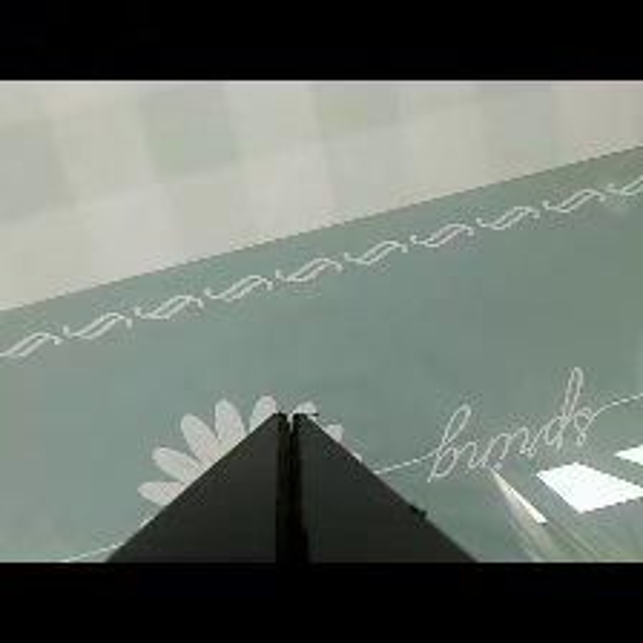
### How far does the camera sit from the point at (x=575, y=538)? [cm]
39.9 cm.

### Kindly provide the distance between the point at (x=575, y=538) and the point at (x=566, y=434). [cm]
6.5 cm.

### how far away is the point at (x=328, y=104) from the camera in this shot
[cm]
32.7 cm.

### Work out how far the point at (x=566, y=434) is from the camera's viewpoint. [cm]
38.4 cm.

